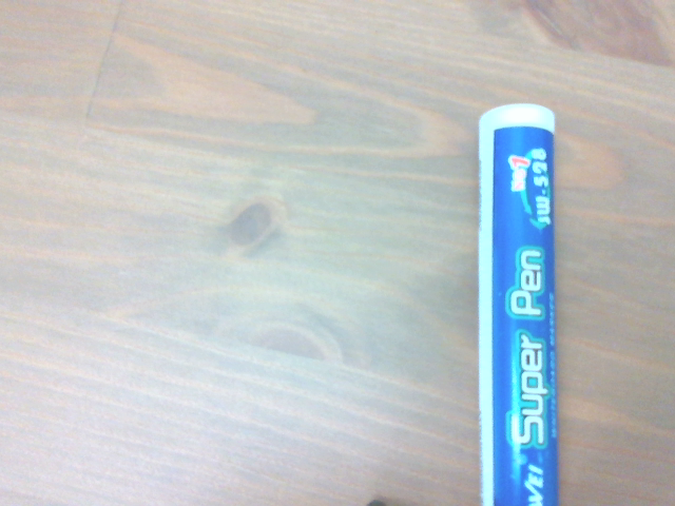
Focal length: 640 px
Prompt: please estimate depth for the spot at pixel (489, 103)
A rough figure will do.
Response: 17 cm from the camera.

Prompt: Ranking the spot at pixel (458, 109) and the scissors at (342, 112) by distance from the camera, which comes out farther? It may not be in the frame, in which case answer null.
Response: null

